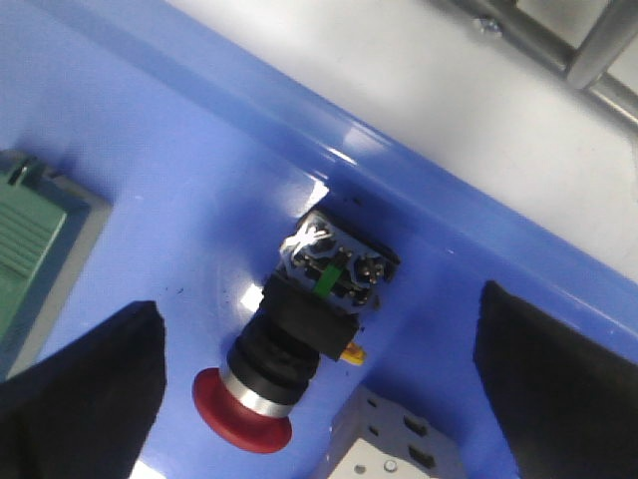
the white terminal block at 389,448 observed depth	156 mm
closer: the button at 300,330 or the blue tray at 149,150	the button
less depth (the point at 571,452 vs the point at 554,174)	the point at 571,452
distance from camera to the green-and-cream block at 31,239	172 mm
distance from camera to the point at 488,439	190 mm
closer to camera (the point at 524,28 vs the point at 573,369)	the point at 573,369
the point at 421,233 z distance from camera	177 mm
